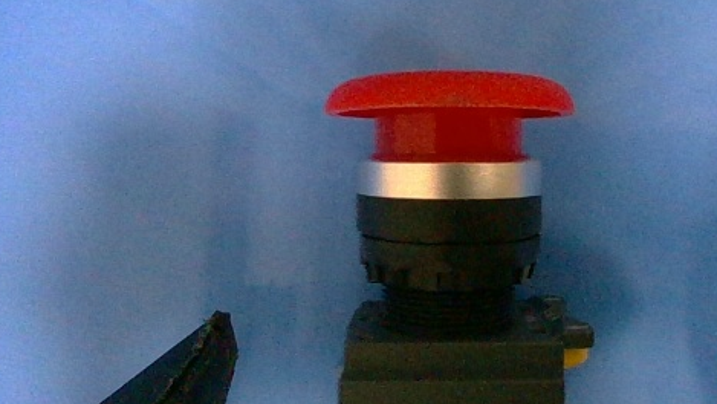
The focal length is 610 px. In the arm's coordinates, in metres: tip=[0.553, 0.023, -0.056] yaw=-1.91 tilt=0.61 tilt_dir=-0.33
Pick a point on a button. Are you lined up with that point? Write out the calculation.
Button: pixel (448, 265)
Spot straight below the gripper: (470, 325)
Error right in the image ≈ -0.005 m
Error up in the image ≈ 0.010 m
Image right, in the arm's axes = (cos(yaw), sin(yaw)) = (cos(-1.91), sin(-1.91)) = (-0.333, -0.943)
Image up, in the arm's axes = (-sin(yaw), cos(yaw)) = (0.943, -0.333)
Move = error right × image right + error up × image up = -0.005 × (-0.333, -0.943) + 0.010 × (0.943, -0.333) = (0.011, 0.001) m
Goal = tip + move = (0.553, 0.023) + (0.011, 0.001) = (0.564, 0.024) m
Distance to move = √(0.011² + 0.001²) = 0.011 m
Lined up (within 0.02 m)? 0.011 < 0.02, so yes
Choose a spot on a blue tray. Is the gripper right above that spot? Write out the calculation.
Blue tray: pixel (112, 52)
Spot straight below the gripper: (470, 325)
Error right in the image ≈ -0.070 m
Error up in the image ≈ 0.049 m
Image right, in the arm's axes = (cos(yaw), sin(yaw)) = (cos(-1.91), sin(-1.91)) = (-0.333, -0.943)
Image up, in the arm's axes = (-sin(yaw), cos(yaw)) = (0.943, -0.333)
Move = error right × image right + error up × image up = -0.070 × (-0.333, -0.943) + 0.049 × (0.943, -0.333) = (0.070, 0.050) m
Goal = tip + move = (0.553, 0.023) + (0.070, 0.050) = (0.623, 0.073) m
Distance to move = √(0.070² + 0.050²) = 0.086 m
Lined up (within 0.02 m)? 0.086 ≥ 0.02, so no
